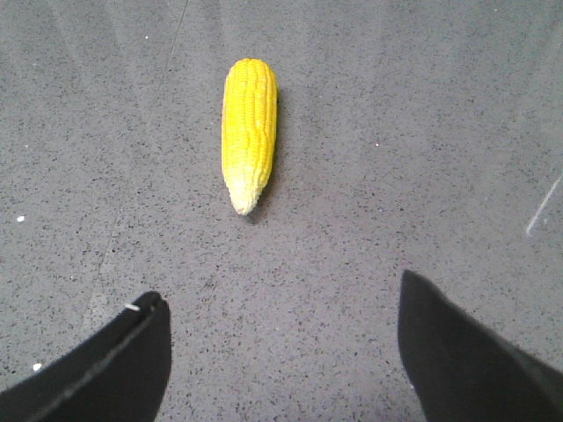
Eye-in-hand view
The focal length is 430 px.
distance from camera to the corn located at (251, 85) - 39.9 centimetres
the corn located at (251, 85) left or right of hand - left
